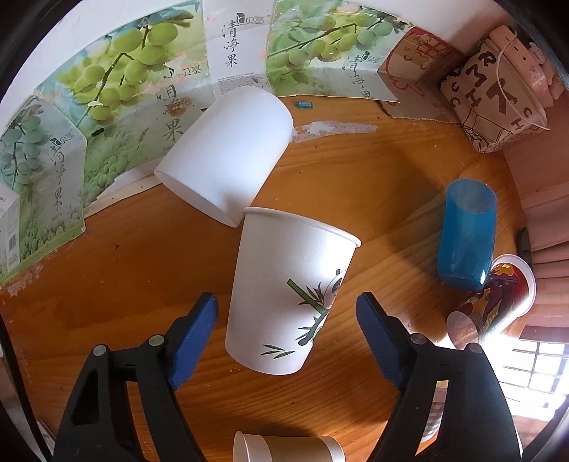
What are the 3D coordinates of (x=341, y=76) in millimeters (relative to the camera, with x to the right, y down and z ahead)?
(66, -189, 199)

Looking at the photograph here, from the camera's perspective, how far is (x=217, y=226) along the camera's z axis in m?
0.158

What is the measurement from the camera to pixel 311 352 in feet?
0.510

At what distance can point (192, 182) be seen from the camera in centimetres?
10.3

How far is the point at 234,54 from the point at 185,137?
0.117 metres

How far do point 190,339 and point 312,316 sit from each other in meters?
0.059

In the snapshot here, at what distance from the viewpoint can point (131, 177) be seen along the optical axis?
145 mm

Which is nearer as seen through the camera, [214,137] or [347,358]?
[214,137]

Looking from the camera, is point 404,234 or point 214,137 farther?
point 404,234

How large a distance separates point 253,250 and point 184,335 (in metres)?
0.051

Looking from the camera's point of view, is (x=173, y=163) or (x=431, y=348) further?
(x=173, y=163)

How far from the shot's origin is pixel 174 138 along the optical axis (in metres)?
0.160

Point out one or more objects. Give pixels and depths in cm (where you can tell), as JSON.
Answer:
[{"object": "wooden table", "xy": [373, 171], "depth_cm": 18.9}, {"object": "plain cup", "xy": [228, 153], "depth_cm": 11.3}, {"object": "boxes", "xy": [117, 107]}, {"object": "panda cup", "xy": [290, 291], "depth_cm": 9.8}]

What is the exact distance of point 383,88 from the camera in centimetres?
20.8

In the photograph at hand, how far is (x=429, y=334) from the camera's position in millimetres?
175

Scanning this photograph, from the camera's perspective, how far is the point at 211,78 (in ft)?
0.547

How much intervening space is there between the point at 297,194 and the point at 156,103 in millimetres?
172

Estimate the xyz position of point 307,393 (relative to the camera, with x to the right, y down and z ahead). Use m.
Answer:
(0.019, 0.131, 0.149)
